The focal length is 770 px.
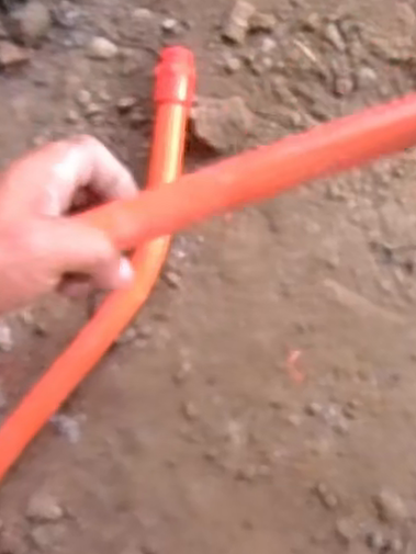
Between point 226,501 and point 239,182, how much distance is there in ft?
1.16

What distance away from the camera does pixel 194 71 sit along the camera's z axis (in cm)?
68.7

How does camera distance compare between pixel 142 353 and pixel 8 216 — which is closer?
pixel 8 216

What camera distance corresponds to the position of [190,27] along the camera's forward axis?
0.71 m

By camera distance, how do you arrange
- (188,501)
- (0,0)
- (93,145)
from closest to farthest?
(93,145), (188,501), (0,0)

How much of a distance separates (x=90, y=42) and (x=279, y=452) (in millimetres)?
411

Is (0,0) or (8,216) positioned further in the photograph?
(0,0)

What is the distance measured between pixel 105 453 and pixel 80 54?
367 mm

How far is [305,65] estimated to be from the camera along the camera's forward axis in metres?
0.70

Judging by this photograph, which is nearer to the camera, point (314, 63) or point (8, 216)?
point (8, 216)

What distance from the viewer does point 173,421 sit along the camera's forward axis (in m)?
0.68

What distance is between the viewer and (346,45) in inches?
27.52

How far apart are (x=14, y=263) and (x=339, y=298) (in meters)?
0.39

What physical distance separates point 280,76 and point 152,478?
378 millimetres

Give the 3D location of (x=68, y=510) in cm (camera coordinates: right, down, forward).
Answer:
(-12.6, 21.1, 67.7)

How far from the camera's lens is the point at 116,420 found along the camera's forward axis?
2.232 ft

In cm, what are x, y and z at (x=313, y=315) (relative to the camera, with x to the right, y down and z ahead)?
(9.2, 3.4, 67.8)

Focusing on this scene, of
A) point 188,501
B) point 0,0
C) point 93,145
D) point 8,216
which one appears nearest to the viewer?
point 8,216

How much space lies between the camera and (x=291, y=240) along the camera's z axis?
684 millimetres

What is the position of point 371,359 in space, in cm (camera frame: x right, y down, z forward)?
(14.3, 7.2, 67.6)

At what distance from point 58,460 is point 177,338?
15.5 centimetres

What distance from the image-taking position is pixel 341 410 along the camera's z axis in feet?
2.20

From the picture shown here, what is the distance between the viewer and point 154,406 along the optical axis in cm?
67.9
